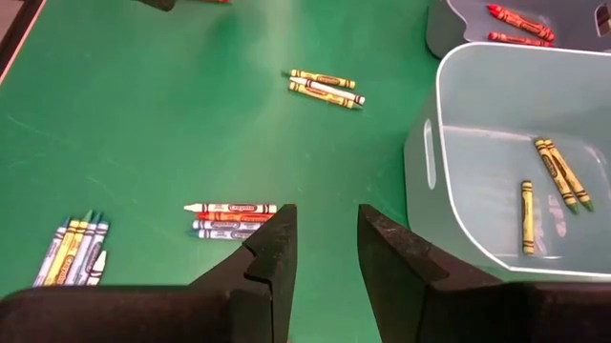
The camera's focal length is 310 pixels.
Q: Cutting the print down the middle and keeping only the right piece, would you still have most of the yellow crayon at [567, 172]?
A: Yes
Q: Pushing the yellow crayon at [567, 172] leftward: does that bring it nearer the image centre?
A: Yes
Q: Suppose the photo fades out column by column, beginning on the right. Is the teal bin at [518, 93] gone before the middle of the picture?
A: Yes
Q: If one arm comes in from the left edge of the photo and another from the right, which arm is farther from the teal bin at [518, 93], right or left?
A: Left
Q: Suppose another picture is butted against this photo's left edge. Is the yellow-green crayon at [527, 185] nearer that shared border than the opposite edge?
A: No
